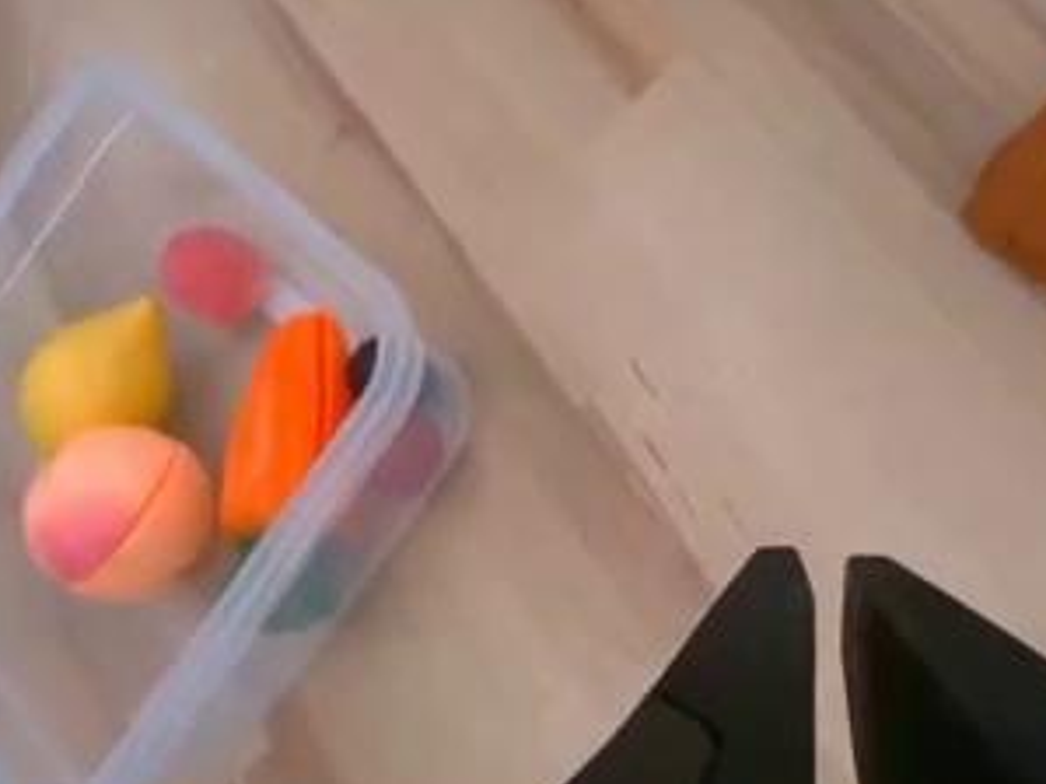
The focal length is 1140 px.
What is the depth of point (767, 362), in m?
0.310
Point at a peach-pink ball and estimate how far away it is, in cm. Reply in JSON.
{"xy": [120, 519], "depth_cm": 32.7}
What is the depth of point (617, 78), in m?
0.349
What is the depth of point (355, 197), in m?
0.378
